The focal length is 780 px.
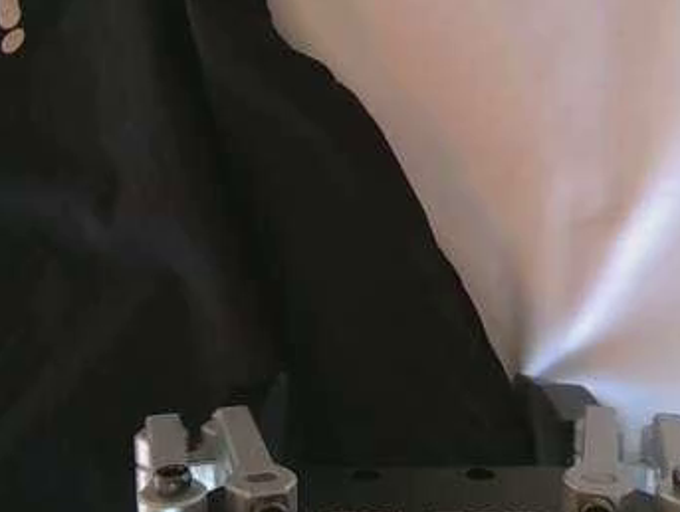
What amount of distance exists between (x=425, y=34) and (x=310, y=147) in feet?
0.176

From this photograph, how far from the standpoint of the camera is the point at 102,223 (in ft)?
0.944

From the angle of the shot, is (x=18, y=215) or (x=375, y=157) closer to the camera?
(x=375, y=157)

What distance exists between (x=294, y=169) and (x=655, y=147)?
11.4cm

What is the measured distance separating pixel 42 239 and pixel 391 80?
15.2cm

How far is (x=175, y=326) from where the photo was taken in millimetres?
257

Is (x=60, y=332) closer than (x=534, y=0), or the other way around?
(x=534, y=0)

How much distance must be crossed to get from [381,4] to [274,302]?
100mm

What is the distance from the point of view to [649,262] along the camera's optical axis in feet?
0.617

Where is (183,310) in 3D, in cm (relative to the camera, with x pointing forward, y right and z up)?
(25.8, -5.1, -1.8)

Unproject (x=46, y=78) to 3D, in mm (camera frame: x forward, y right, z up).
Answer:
(343, -129, 78)

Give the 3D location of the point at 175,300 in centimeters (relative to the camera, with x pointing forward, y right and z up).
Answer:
(26.0, -5.4, -1.5)

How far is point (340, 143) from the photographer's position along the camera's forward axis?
0.838ft

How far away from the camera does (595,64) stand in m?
0.206

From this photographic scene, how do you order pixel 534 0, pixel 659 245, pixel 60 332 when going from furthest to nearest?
pixel 60 332 > pixel 534 0 > pixel 659 245

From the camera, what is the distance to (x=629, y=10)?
0.206m

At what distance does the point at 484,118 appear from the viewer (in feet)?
0.709

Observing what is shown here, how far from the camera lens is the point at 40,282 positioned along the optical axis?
0.965ft

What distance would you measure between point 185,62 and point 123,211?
0.204ft

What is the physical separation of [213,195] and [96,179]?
0.202 feet

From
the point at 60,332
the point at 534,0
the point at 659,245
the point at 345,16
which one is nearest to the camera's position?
the point at 659,245

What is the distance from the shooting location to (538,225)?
20.3 cm

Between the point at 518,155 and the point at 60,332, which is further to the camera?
the point at 60,332
